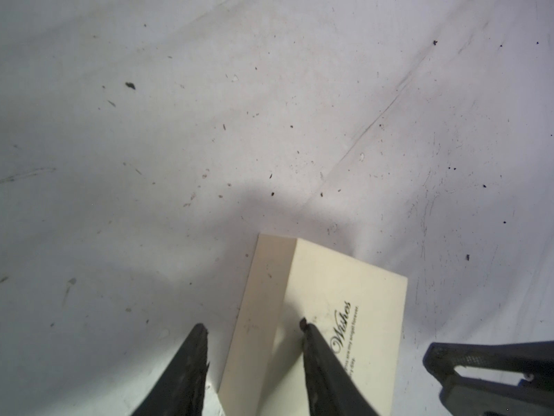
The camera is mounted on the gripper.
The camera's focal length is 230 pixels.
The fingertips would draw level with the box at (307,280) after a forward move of 0.013 metres.
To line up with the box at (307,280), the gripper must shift right.
